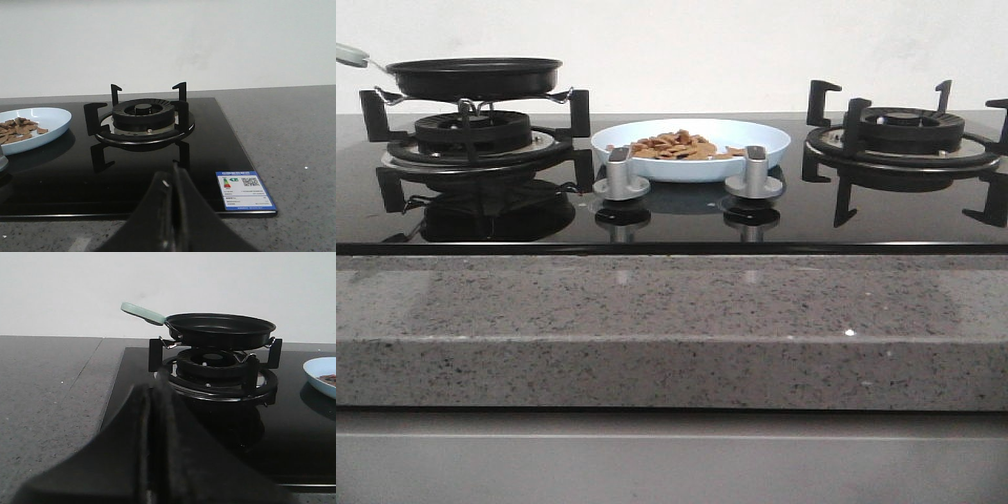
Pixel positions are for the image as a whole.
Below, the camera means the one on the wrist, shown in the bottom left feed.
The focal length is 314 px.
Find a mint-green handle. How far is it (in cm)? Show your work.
Position in the image: (143, 313)
Edges: (121, 305), (165, 322)
Apparent span = sqrt((165 - 121)^2 + (322 - 305)^2) = 47 px
Real span: about 6.0 cm
Depth = focal length * real span / apparent span = 314 * 6.0 / 47 = 40.1 cm
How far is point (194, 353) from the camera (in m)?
0.465
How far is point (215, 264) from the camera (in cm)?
71.3
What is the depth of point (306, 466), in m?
0.281
